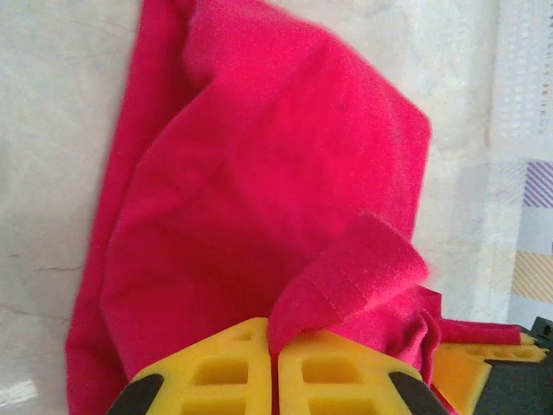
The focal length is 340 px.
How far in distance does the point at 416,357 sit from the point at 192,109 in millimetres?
181

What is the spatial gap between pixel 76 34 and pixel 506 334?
0.880ft

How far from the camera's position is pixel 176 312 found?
13.9 cm

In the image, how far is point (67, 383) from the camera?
129mm

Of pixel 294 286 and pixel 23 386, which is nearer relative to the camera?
pixel 294 286

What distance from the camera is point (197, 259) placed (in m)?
0.147

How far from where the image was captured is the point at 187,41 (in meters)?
0.142

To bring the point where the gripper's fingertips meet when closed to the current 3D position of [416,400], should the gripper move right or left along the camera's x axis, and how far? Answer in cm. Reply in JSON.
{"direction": "right", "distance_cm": 2.3}

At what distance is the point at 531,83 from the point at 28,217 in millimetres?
689

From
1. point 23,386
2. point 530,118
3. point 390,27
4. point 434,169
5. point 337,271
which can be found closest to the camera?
point 337,271

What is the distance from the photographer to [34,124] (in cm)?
11.7

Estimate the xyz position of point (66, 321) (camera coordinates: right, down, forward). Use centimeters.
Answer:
(-7.9, 4.3, 13.0)

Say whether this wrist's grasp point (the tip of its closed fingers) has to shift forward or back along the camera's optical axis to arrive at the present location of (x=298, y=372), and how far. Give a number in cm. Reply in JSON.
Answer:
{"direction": "back", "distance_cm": 2.9}

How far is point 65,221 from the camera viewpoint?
12.6 centimetres

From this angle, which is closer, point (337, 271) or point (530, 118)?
point (337, 271)

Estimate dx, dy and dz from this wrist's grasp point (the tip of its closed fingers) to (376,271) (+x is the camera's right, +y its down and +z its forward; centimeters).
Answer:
(2.3, -2.1, -1.5)

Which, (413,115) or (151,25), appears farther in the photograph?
(413,115)

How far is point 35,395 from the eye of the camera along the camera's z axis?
0.410ft

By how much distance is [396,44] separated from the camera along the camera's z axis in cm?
27.1

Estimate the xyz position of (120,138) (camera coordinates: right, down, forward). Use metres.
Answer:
(-0.060, -0.028, 0.134)

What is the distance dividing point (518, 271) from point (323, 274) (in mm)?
750

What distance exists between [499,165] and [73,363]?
0.567 metres

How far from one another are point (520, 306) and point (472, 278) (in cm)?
29.7

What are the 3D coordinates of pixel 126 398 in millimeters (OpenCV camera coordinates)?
(-24, 32, 56)

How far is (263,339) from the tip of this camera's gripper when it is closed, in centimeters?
1.7

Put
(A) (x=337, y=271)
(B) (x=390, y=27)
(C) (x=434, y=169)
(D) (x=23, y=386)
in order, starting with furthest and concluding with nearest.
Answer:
(C) (x=434, y=169), (B) (x=390, y=27), (D) (x=23, y=386), (A) (x=337, y=271)

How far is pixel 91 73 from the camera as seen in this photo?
128mm
